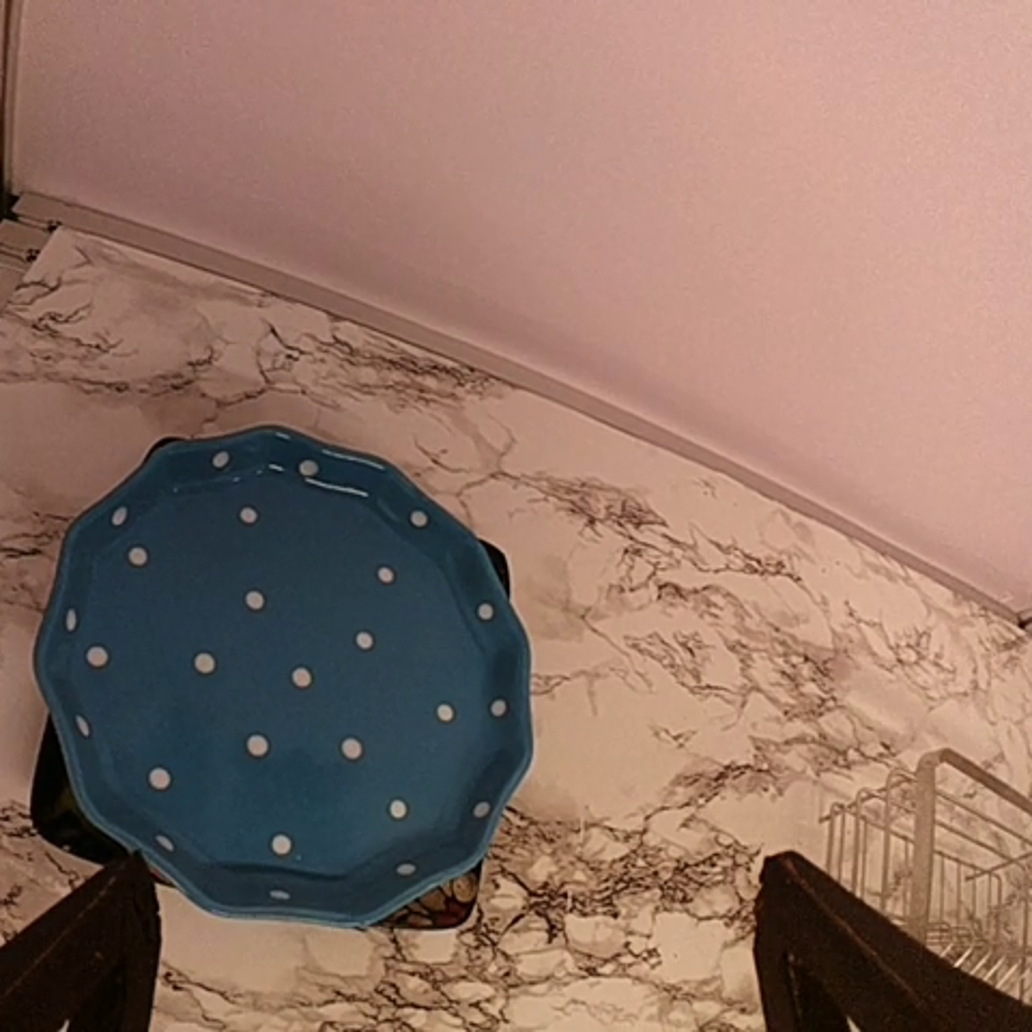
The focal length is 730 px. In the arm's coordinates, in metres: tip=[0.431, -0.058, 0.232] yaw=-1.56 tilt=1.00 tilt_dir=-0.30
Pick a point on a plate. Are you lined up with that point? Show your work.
Plate: at (284, 656)
Where the gripper would land if lowered straight down: (259, 899)
Gap right in the image: about 0.007 m
Gap up in the image: about 0.092 m
Image right, in the arm's axes = (cos(yaw), sin(yaw)) = (cos(-1.56), sin(-1.56)) = (0.011, -1.000)
Image up, in the arm's axes = (-sin(yaw), cos(yaw)) = (1.000, 0.011)
Move = gap right * image right + gap up * image up = 0.007 * (0.011, -1.000) + 0.092 * (1.000, 0.011) = (0.092, -0.006) m
Target = tip + move = (0.431, -0.058) + (0.092, -0.006) = (0.523, -0.064) m
Distance to move = sqrt(0.092^2 + (-0.006)^2) = 0.092 m
Lined up (within 0.02 m)? 0.092 >= 0.02, so no
